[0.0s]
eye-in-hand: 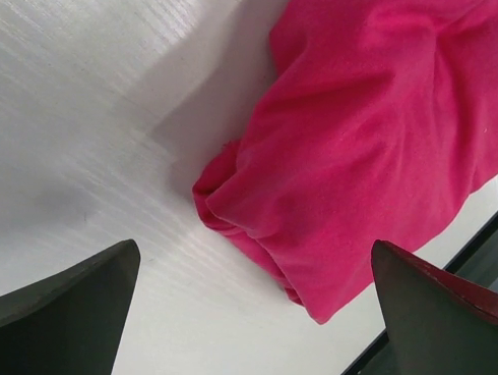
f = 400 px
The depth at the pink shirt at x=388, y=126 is 0.144 metres.
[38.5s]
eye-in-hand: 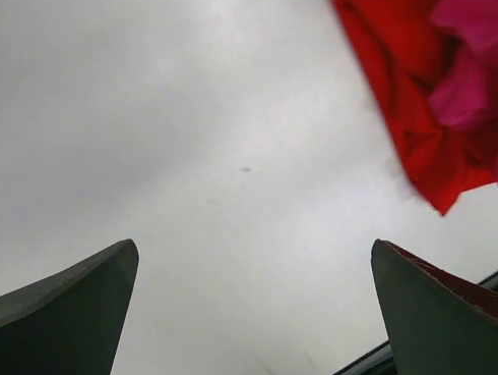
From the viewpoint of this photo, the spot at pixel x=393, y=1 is 0.254 metres away.
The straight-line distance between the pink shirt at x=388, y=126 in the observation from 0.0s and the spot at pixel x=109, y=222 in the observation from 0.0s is 0.118 metres.
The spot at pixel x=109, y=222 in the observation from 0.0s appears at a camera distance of 0.168 metres.
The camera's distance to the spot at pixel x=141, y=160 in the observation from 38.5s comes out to 0.268 metres.
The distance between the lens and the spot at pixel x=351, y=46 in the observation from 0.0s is 0.127 metres.
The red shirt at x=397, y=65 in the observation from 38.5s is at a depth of 0.277 metres.
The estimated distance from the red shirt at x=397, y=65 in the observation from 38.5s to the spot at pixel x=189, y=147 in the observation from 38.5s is 0.155 metres.
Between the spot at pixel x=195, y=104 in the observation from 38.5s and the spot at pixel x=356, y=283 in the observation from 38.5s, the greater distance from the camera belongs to the spot at pixel x=356, y=283 in the observation from 38.5s.
